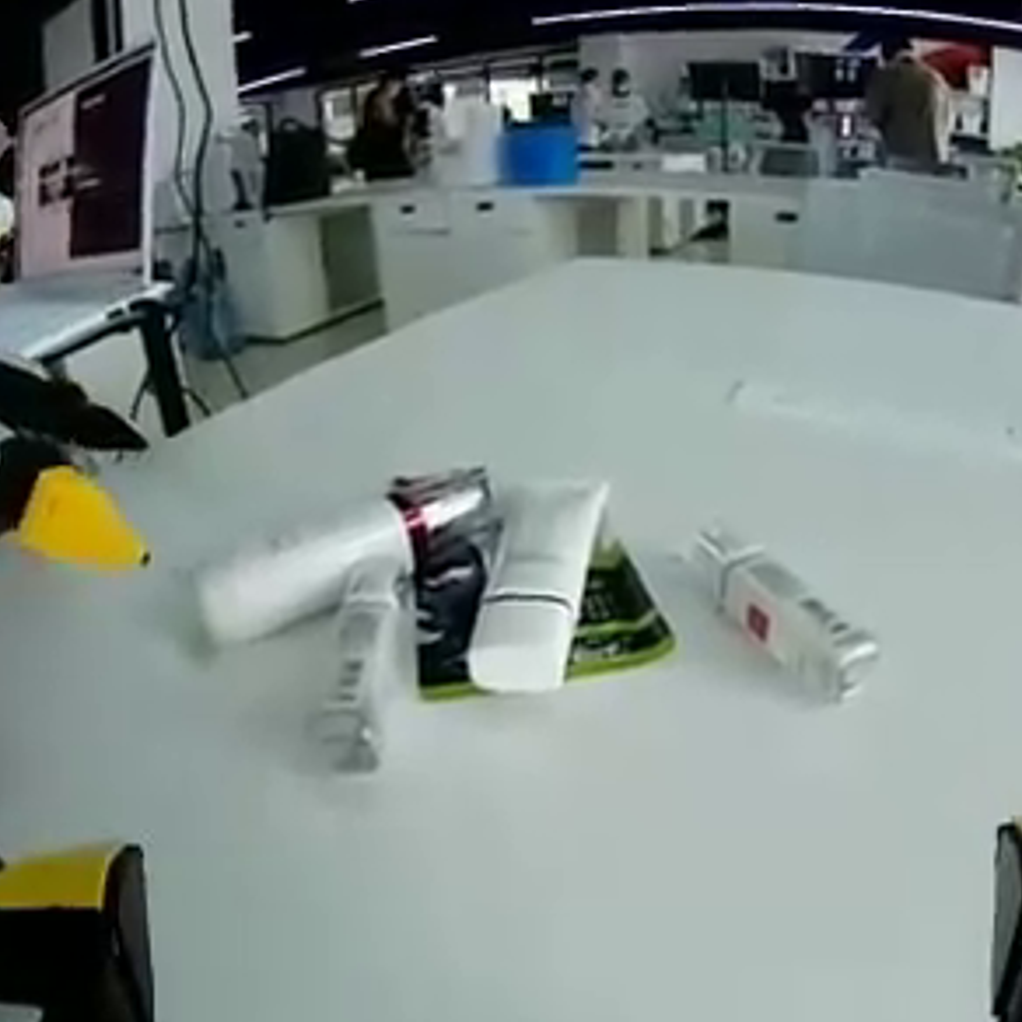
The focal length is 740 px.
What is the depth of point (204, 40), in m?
3.56
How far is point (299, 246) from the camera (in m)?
3.46
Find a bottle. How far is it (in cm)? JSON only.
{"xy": [764, 600], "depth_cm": 31.8}
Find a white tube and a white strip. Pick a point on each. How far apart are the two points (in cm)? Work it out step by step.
White tube: pixel (530, 607), depth ≈ 31.2 cm
White strip: pixel (859, 12), depth ≈ 437.1 cm
Gap across the image ≈ 454.2 cm
Depth gap = 437.1 - 31.2 = 405.9 cm
Straight-line distance = √(gap across the image² + depth gap²) = √(454.2² + 405.9²) = 609.1 cm
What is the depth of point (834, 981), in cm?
18.3
